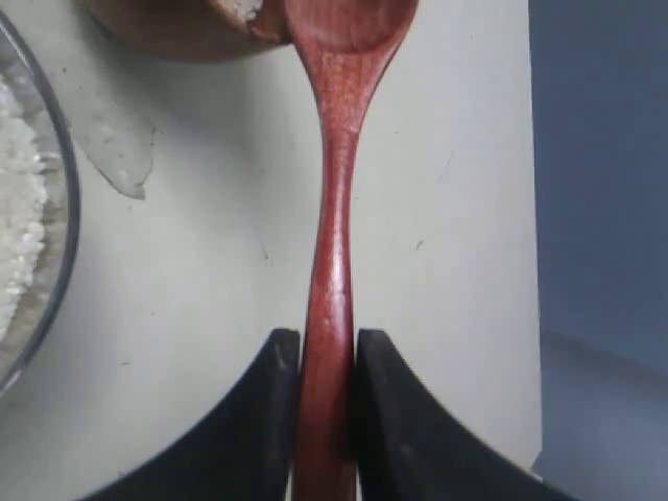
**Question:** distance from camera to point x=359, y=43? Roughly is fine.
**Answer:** 13 centimetres.

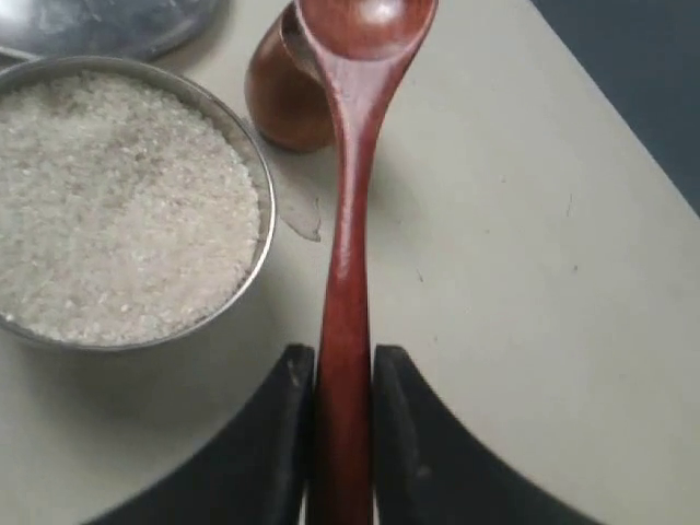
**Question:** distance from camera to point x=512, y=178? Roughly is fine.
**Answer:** 44 centimetres.

